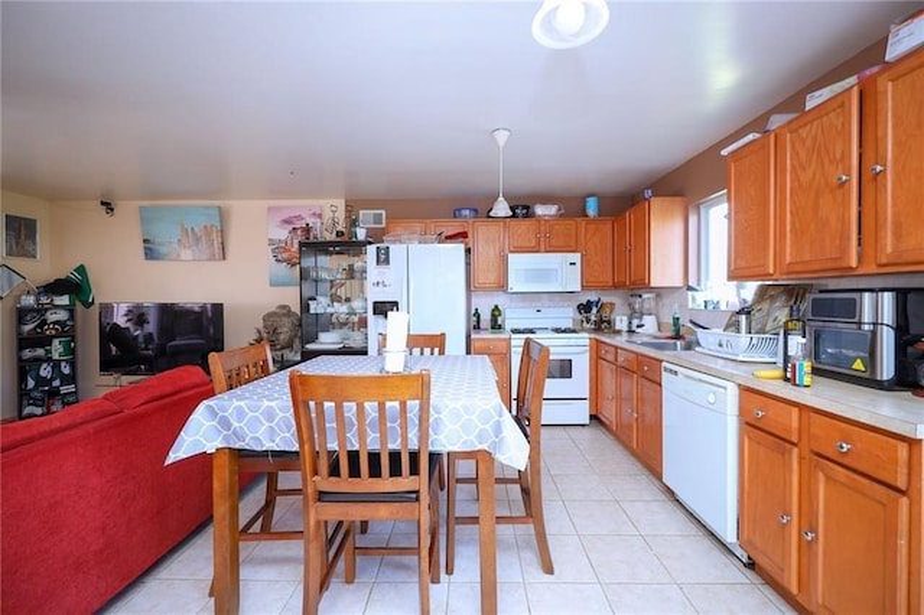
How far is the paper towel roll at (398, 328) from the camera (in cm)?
166.8
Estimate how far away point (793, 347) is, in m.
1.723
